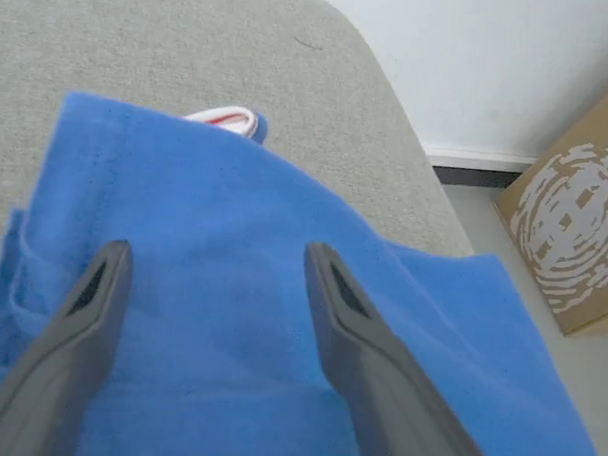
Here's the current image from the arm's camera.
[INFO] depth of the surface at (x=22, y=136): 171 mm
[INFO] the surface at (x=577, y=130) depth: 764 mm
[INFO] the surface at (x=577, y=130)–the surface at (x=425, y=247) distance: 657 mm
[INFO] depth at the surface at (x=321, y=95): 282 mm
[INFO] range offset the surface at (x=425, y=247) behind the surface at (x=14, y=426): 176 mm
